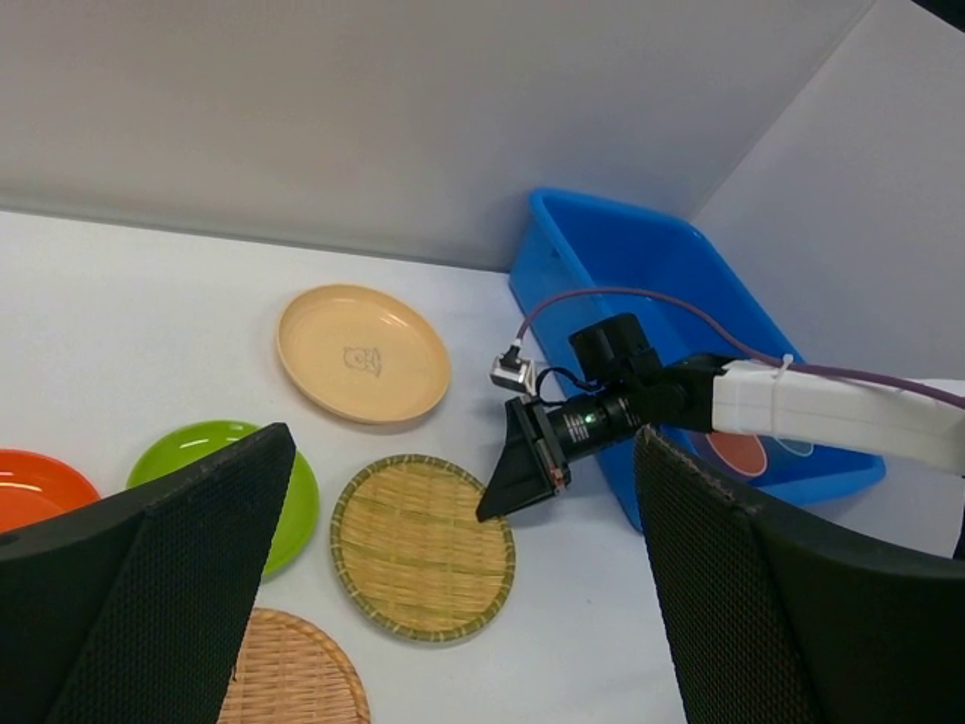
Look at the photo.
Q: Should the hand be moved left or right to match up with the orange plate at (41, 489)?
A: Left.
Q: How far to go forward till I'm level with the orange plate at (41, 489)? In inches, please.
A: About 4.9 in.
